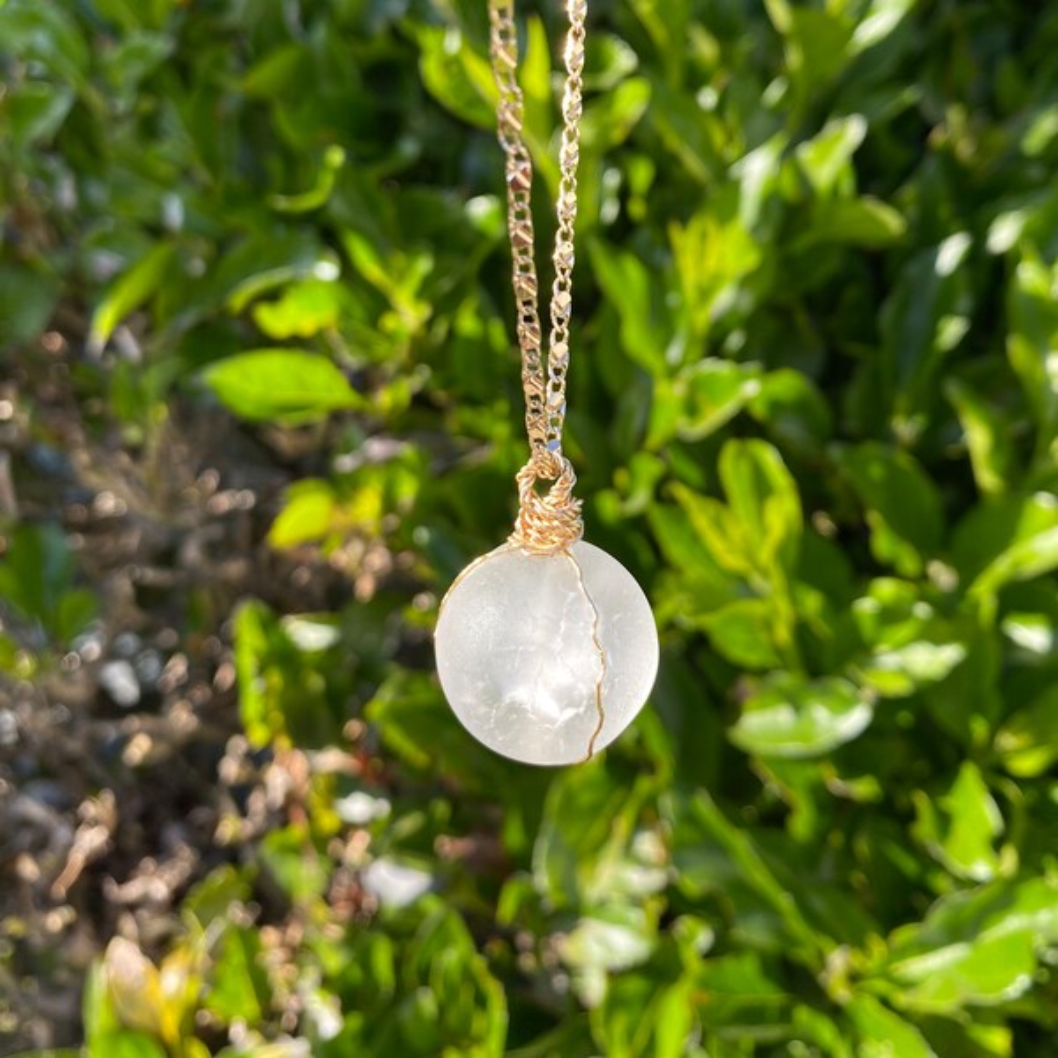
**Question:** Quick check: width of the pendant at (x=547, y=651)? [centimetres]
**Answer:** 2.0 cm.

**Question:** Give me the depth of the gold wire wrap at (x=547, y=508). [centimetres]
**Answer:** 15.4 cm.

